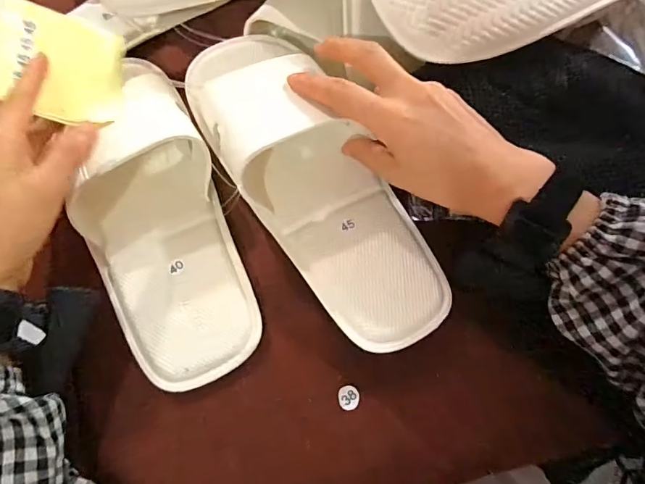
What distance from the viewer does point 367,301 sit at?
0.31 meters

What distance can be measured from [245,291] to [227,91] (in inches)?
5.81

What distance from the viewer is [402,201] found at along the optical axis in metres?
0.35

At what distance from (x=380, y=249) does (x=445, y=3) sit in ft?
0.59

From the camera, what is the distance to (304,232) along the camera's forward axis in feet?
1.10

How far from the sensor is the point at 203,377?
1.009 ft

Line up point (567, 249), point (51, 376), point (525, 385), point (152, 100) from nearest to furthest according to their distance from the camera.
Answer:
point (567, 249)
point (51, 376)
point (152, 100)
point (525, 385)

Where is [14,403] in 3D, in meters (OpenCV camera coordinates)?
(-0.164, 0.086, 0.242)

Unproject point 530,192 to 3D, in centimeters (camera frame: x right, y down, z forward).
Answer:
(12.5, -3.0, 27.2)

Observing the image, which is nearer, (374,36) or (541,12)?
(541,12)

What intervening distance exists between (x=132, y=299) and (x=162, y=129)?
126mm

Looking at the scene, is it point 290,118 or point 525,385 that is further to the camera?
point 525,385

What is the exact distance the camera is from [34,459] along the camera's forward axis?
25.1 cm

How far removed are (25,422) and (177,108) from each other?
23.0cm

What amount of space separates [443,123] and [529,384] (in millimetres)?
334

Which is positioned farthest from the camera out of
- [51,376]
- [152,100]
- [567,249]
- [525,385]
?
[525,385]

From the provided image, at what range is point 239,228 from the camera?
1.170 ft

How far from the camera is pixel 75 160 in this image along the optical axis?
11.48 inches

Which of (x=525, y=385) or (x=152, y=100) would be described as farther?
(x=525, y=385)

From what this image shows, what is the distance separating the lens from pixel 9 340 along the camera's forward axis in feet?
0.89

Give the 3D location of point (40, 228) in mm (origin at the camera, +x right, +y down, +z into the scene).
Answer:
(-174, -8, 279)

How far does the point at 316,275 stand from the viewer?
1.044 feet

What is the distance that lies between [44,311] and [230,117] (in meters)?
0.18
